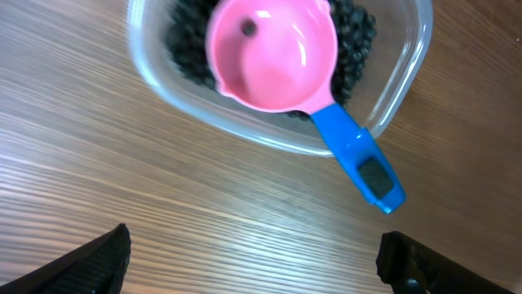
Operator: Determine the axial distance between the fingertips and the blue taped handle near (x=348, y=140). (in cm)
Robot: 7.2 centimetres
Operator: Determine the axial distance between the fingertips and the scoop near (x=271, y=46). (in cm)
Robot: 11.4 centimetres
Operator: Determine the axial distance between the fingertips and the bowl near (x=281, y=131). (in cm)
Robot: 8.2 centimetres
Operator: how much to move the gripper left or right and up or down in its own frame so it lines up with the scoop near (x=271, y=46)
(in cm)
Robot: right 0.8 centimetres / up 5.9 centimetres
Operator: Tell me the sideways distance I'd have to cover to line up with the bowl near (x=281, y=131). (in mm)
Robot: right 14 millimetres
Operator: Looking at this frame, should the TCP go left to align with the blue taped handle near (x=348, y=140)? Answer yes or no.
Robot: no
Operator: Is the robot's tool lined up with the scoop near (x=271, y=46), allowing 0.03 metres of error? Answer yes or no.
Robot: no
